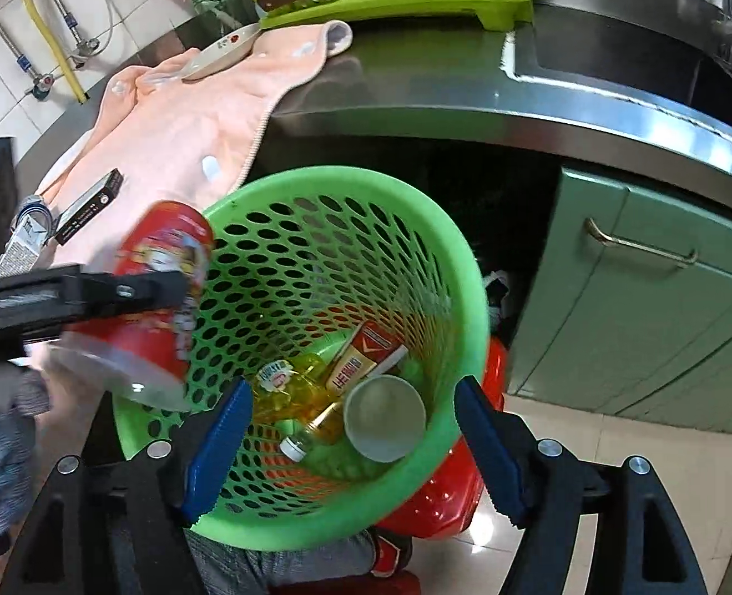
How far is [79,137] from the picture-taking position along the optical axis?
0.472m

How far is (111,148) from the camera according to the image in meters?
0.410

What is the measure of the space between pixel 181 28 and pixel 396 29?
0.479m

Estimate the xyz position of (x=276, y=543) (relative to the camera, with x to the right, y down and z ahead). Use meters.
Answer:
(-0.041, 0.117, 0.127)

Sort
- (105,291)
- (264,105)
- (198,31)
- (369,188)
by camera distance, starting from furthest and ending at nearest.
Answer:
(198,31), (264,105), (369,188), (105,291)

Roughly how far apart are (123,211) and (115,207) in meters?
0.027

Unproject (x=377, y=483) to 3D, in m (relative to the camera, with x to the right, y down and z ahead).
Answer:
(0.006, 0.084, 0.140)

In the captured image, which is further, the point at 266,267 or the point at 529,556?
the point at 266,267

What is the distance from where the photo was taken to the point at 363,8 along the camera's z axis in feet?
1.038

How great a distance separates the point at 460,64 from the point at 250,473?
420 millimetres

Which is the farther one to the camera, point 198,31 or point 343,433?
point 198,31

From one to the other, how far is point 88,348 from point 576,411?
33.89 inches

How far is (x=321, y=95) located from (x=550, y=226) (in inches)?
9.75

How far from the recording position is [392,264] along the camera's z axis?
0.294m

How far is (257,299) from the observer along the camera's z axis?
347 mm

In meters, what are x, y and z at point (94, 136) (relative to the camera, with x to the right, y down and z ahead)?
(-0.536, -0.321, 0.463)

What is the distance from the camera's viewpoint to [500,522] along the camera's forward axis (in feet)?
1.956

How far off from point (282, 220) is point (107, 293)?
0.643 ft

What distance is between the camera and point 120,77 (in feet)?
1.607

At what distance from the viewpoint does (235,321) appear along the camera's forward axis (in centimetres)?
33.5

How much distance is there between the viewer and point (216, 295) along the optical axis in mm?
308

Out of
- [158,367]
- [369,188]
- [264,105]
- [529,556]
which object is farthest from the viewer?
[264,105]

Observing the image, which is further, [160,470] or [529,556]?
[160,470]
